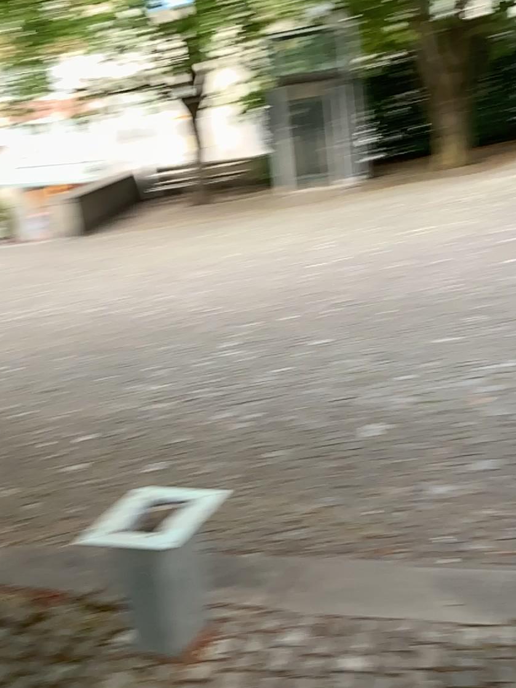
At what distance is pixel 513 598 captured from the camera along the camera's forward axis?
2921 millimetres

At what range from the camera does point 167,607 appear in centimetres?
280

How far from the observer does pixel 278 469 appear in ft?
15.7

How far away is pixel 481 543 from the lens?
3.59 meters

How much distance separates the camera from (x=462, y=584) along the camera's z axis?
121 inches

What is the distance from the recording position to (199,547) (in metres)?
2.85

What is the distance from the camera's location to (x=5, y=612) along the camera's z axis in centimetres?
314

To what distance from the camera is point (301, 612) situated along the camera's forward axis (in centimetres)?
302

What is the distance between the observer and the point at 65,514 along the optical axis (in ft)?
15.7
